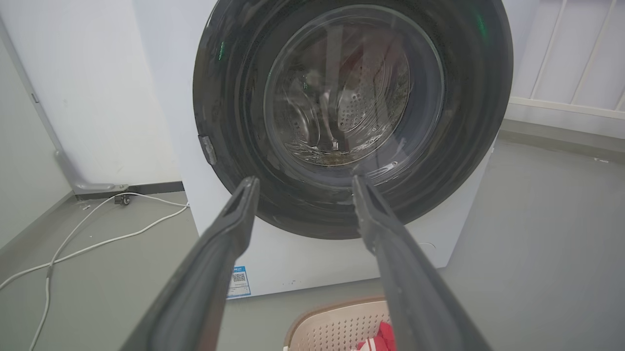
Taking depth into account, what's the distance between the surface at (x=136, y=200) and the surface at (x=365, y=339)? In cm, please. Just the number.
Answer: 109.5
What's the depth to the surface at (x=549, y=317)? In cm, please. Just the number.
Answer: 52.9
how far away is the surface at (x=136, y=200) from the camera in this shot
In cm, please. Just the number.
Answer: 107.0
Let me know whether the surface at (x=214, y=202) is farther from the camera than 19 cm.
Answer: yep
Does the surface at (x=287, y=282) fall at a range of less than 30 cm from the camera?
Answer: nope
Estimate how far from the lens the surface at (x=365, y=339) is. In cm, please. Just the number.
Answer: 49.5
